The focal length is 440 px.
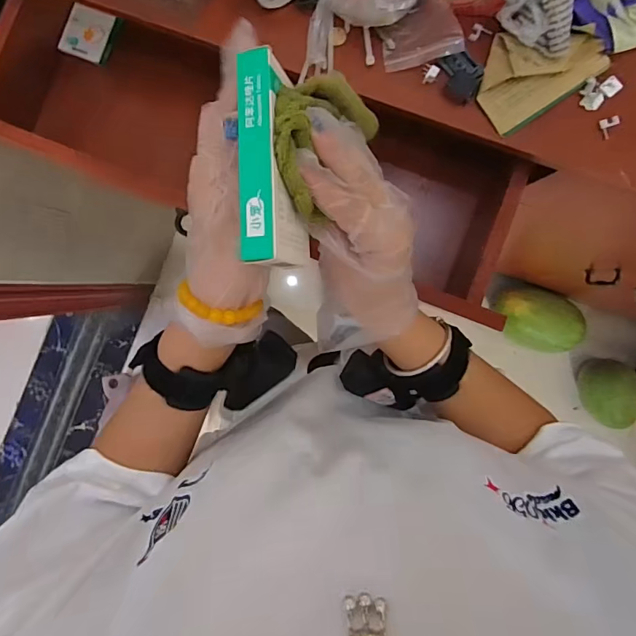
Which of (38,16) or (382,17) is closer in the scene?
(382,17)

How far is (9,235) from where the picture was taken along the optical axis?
699mm

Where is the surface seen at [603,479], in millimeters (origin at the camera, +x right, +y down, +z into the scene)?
(193, 105, 320)

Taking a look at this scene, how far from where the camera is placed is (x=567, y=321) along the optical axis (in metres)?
1.297

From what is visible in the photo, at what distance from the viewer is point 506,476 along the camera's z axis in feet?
1.007

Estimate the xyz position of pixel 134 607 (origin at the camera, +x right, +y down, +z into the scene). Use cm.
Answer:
(-8.0, 12.3, 21.1)

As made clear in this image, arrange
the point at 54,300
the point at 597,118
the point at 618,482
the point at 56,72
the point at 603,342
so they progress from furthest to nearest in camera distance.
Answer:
1. the point at 603,342
2. the point at 54,300
3. the point at 56,72
4. the point at 597,118
5. the point at 618,482

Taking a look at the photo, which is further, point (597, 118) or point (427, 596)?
point (597, 118)

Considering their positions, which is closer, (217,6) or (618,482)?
(618,482)

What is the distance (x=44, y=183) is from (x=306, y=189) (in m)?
0.688

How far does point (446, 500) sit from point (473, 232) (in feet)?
1.396

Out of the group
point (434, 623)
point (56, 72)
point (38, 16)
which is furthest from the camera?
point (56, 72)

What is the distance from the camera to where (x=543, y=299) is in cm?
129.9

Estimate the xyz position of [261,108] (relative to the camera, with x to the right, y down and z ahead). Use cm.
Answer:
(-2.9, -10.9, 21.4)

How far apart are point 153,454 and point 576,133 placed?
50.7cm

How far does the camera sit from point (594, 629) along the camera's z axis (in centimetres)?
20.6

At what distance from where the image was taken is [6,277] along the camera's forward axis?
2.383 ft

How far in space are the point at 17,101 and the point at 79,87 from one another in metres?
0.082

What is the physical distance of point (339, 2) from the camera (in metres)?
0.405

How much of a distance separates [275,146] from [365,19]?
29.1cm

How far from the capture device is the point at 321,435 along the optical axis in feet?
1.025

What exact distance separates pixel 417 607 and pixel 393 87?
435 millimetres

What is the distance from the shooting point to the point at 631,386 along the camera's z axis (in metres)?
1.305
